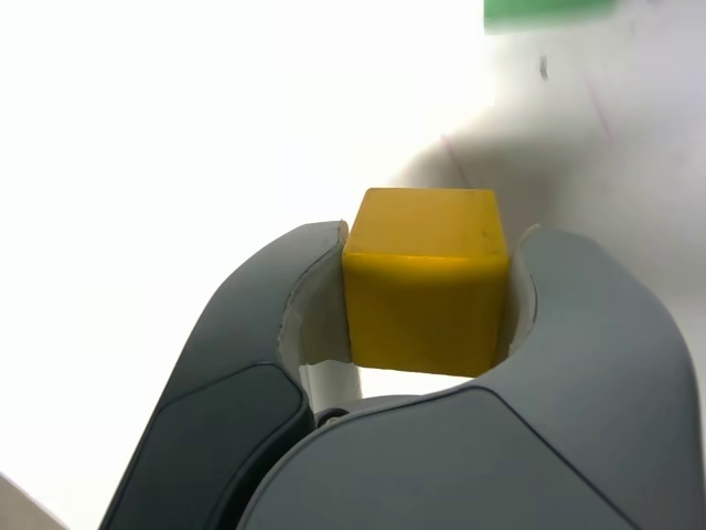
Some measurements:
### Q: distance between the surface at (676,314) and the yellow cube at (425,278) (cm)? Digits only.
18.5

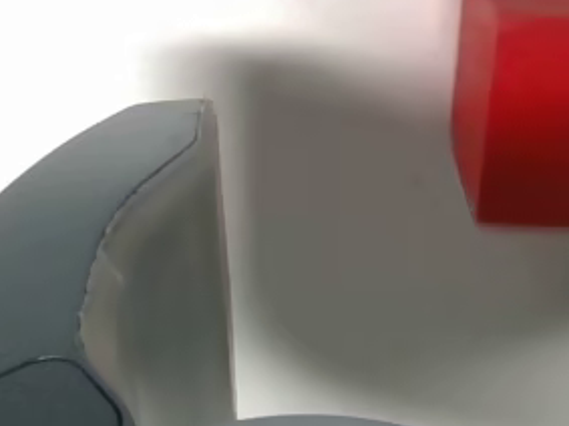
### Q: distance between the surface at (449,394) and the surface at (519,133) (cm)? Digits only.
10.7

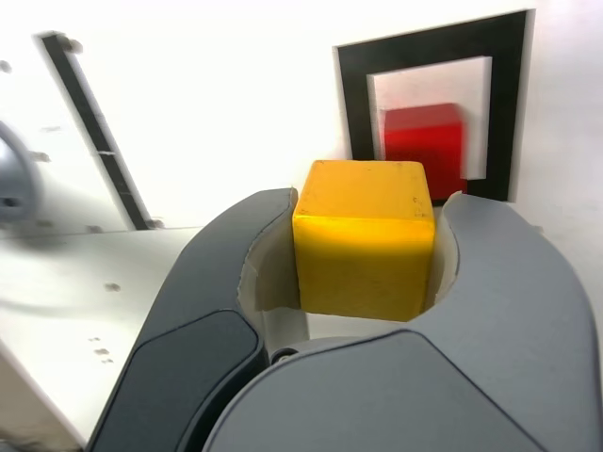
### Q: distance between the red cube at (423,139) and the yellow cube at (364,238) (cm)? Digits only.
9.8

